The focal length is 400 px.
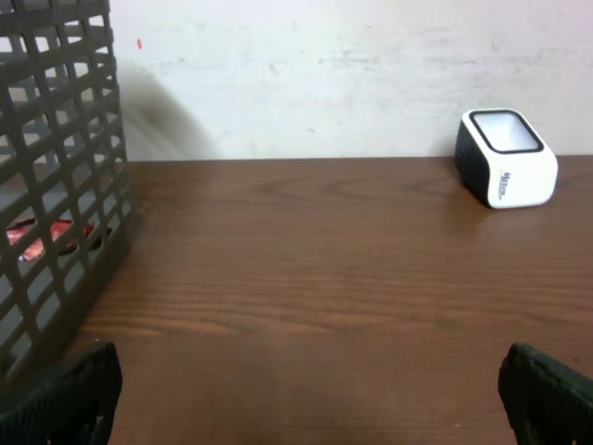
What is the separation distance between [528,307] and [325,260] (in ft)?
0.61

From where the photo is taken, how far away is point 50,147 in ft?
0.87

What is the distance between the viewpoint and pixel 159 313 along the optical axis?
13.62 inches

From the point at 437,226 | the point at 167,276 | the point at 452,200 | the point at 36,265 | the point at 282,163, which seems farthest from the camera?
the point at 282,163

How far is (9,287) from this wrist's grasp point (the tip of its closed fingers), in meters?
0.23

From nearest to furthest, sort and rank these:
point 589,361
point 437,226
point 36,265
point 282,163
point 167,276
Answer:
point 36,265
point 589,361
point 167,276
point 437,226
point 282,163

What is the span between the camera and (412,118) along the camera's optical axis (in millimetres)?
588

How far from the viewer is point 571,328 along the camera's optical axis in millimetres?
317

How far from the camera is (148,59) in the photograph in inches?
21.56

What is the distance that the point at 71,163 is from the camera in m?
0.29

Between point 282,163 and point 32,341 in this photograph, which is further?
point 282,163

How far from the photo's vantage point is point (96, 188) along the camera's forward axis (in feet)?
1.09

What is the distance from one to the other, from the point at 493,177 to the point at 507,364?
1.352ft

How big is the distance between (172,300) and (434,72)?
0.46 meters

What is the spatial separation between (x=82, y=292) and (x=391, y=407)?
252 millimetres

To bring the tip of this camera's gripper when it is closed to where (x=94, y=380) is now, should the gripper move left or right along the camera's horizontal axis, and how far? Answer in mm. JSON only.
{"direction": "left", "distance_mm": 47}

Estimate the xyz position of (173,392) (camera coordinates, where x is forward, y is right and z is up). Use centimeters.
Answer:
(28.1, -8.6, -11.9)

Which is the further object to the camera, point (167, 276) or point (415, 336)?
point (167, 276)

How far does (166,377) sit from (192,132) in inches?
15.71

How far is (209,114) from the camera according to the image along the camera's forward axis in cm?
58.7

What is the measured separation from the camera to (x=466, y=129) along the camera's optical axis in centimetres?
49.8

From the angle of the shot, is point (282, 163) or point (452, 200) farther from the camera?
point (282, 163)

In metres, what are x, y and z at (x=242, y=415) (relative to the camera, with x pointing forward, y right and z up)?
(0.264, -0.035, -0.127)

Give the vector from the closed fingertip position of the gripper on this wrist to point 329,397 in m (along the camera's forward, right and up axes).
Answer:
(0.179, 0.021, -0.086)

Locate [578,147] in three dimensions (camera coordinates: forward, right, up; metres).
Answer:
(0.611, 0.442, 0.117)

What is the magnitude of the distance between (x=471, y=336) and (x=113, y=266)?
327mm

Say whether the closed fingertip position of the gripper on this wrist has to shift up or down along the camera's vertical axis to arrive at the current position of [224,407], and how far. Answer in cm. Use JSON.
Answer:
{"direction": "down", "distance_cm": 9.0}
